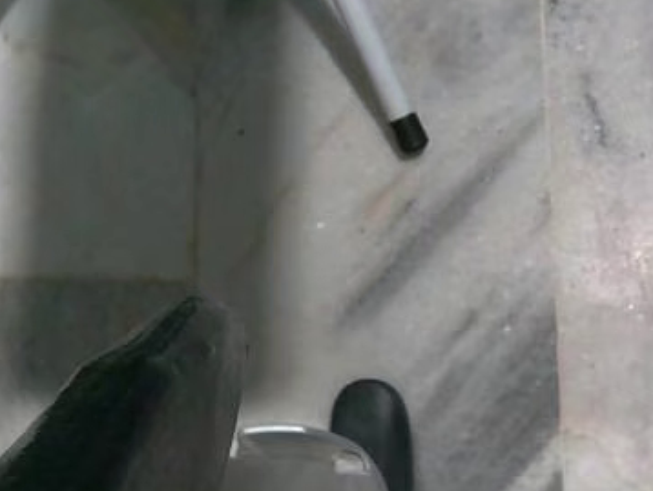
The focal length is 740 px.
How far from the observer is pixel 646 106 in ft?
2.027

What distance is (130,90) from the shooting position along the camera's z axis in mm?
713

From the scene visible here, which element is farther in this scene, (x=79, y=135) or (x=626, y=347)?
(x=79, y=135)

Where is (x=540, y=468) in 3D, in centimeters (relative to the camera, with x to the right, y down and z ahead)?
(18.2, 18.9, 60.1)

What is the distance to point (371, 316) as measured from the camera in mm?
641

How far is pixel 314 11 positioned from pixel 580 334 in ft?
1.223

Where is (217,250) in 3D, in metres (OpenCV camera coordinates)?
(-0.095, 0.005, 0.676)

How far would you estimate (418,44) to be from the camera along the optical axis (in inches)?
26.06

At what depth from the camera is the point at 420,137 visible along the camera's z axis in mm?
631

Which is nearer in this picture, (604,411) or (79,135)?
(604,411)

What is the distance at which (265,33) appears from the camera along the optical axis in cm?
69.2

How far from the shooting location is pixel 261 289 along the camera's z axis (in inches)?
26.11

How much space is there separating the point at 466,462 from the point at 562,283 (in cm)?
17.5

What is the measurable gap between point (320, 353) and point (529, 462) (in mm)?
204

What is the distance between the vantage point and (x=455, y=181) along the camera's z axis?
2.101 ft

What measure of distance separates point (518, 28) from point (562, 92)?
0.228ft

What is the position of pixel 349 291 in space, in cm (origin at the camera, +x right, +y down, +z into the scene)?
(2.1, 4.0, 64.7)

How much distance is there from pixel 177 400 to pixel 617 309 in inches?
23.15

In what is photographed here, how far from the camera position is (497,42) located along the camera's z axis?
64.8cm

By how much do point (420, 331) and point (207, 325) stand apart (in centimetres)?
55.2
